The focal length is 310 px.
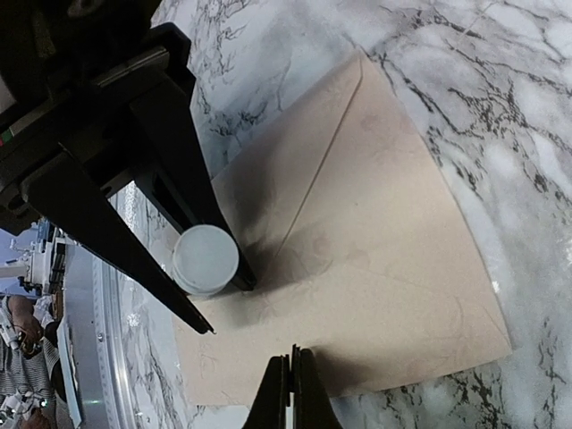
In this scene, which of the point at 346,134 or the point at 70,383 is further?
the point at 70,383

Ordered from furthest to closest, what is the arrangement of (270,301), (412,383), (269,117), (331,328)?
(269,117) → (270,301) → (331,328) → (412,383)

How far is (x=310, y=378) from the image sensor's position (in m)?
0.075

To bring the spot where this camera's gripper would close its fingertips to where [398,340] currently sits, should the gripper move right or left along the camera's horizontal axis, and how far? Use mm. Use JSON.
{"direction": "right", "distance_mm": 33}

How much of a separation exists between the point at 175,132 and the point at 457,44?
0.320ft

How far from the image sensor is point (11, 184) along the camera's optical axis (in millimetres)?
69

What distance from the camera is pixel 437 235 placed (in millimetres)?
76

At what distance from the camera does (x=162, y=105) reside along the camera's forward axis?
0.313ft

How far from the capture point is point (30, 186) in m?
0.071

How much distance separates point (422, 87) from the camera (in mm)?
85

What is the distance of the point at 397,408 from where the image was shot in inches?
2.88

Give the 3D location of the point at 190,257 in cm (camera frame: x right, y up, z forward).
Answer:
(-2.3, -1.2, 7.9)

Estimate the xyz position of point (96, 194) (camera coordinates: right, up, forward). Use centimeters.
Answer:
(-5.5, 0.6, 8.2)

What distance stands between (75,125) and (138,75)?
2.8 cm

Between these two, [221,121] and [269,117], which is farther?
[221,121]

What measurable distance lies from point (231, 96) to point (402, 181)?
0.115 m

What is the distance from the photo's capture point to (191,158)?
0.100 metres

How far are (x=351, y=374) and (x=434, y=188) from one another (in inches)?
2.42

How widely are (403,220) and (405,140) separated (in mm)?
24

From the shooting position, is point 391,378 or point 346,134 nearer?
point 391,378

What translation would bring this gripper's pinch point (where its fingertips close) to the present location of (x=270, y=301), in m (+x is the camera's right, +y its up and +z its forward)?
(-0.004, 0.018, 0.022)

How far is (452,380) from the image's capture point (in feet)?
0.212

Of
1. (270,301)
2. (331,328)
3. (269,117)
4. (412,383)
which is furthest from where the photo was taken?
(269,117)

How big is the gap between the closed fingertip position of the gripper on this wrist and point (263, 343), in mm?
22

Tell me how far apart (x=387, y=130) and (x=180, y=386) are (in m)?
0.171

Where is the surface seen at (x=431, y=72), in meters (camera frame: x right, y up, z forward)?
(0.048, 0.044, 0.083)

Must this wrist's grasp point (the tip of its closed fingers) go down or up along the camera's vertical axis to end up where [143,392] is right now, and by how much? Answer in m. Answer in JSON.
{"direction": "down", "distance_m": 0.088}
